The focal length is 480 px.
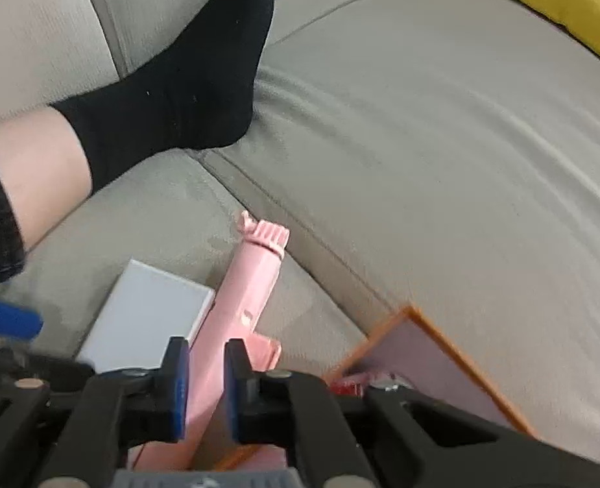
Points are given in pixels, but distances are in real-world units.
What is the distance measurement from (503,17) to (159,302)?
0.549 meters

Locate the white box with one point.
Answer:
(152,317)

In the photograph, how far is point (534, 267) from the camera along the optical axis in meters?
0.361

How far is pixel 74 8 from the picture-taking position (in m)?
0.342

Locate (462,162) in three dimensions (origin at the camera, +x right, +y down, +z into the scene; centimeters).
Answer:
(14.2, -6.8, 40.3)

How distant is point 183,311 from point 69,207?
5.57 inches

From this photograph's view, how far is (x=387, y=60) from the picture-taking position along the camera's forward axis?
0.474m

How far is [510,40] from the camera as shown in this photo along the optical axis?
0.516 metres

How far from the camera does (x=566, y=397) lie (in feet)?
1.042

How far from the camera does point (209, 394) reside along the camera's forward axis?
261 millimetres

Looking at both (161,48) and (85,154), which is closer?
(85,154)

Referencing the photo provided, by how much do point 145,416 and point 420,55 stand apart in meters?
0.485

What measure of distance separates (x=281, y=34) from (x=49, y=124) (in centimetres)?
28.8

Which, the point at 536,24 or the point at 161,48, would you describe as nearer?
the point at 161,48

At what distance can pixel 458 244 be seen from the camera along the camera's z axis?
0.362 m

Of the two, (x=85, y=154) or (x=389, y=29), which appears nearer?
(x=85, y=154)

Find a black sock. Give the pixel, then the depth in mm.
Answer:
(191,76), 393 mm

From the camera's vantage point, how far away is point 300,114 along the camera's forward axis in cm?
41.7

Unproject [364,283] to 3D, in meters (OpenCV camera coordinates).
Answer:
(0.046, 0.027, 0.343)
